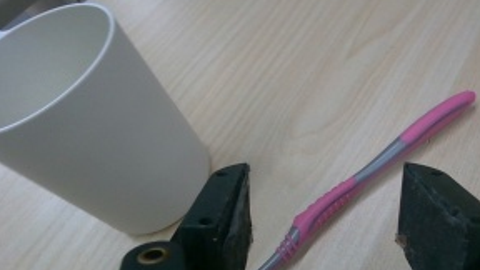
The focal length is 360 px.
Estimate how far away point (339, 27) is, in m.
0.255
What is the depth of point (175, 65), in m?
0.285
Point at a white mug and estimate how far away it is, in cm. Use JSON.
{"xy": [57, 102], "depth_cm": 12.3}
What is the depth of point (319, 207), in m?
0.173
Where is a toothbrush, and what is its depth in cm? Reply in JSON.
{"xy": [442, 114], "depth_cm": 18.1}
